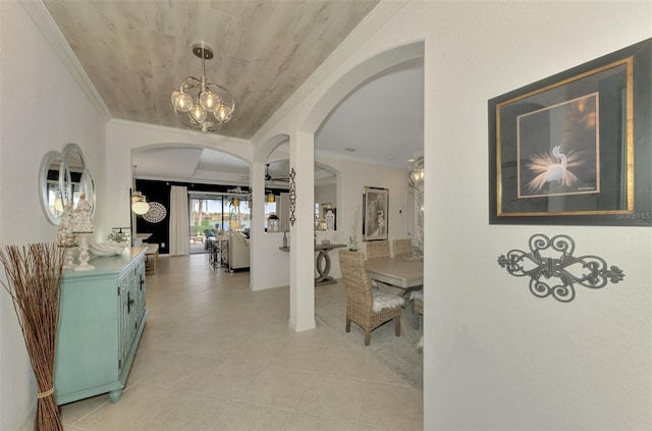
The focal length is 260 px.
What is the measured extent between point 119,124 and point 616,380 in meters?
5.25

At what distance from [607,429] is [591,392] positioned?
4.3 inches

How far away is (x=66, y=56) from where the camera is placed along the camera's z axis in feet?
7.14

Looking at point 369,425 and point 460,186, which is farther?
point 369,425

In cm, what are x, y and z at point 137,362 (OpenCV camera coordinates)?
(-177, 137, 239)

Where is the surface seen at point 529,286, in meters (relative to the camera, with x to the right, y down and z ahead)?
(0.84, 0.29, 1.05)

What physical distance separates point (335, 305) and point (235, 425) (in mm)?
2452

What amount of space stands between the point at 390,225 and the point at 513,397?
5.43 metres

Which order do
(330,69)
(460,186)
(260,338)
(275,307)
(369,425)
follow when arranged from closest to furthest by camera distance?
1. (460,186)
2. (369,425)
3. (330,69)
4. (260,338)
5. (275,307)

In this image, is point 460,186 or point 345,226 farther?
point 345,226

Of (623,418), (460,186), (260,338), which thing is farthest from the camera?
(260,338)

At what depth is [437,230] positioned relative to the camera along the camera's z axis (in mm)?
1406

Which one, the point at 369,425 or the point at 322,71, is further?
the point at 322,71

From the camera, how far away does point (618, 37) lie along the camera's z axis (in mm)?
822

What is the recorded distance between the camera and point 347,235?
588 cm

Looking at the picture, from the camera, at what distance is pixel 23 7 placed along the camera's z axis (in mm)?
1604

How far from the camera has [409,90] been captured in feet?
9.33

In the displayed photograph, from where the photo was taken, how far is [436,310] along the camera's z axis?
4.63 ft

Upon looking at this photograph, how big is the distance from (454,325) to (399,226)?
5.42 m

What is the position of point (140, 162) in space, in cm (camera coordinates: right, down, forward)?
(-490, -140, 675)

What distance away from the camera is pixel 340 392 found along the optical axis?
2.00 m

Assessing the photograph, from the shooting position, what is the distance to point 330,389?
204 centimetres

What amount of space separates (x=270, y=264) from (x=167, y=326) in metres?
2.04
